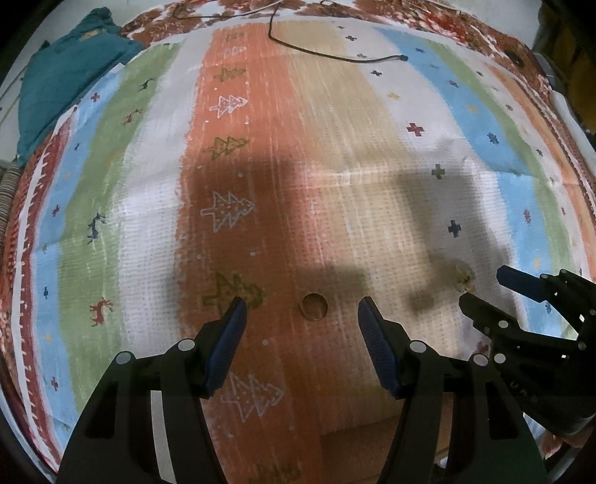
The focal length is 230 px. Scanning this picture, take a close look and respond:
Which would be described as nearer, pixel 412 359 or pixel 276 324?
pixel 412 359

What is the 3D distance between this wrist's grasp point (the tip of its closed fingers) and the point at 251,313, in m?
0.038

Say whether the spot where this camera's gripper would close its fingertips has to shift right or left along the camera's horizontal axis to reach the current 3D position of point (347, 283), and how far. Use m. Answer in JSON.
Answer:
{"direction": "right", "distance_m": 0.032}

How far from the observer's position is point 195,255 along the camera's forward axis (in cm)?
15.4

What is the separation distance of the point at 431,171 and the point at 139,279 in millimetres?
269

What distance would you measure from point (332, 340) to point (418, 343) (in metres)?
0.076

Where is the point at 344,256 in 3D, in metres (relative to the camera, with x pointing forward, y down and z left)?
(0.161, 0.008, -0.030)

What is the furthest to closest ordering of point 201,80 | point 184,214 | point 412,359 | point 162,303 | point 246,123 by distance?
point 201,80 → point 246,123 → point 184,214 → point 162,303 → point 412,359

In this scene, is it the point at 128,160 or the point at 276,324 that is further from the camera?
the point at 128,160

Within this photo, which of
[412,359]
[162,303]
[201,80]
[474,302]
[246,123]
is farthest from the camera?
[201,80]

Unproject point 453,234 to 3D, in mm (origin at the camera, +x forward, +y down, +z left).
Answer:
(167, -10, -132)

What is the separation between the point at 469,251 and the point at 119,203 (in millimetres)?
325

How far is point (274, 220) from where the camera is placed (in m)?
0.167

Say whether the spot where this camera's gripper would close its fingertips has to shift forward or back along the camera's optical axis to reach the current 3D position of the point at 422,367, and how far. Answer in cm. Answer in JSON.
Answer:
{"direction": "back", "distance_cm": 6.7}

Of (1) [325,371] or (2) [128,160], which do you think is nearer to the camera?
(1) [325,371]

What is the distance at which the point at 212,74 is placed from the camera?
8.55 inches

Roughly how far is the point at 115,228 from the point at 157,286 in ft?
0.251

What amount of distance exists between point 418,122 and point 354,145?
9.3 cm

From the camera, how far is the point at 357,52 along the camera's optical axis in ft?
0.792

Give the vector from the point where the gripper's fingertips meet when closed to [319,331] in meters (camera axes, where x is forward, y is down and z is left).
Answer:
(0.014, 0.022, -0.012)

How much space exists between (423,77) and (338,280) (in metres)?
0.319

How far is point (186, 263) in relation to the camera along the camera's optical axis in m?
0.152

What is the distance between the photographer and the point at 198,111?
0.646 ft

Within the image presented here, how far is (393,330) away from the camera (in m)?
0.087

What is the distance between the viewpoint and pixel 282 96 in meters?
0.205

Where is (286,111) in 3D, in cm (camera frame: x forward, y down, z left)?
(19.8, -13.3, 1.5)

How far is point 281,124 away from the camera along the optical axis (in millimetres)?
193
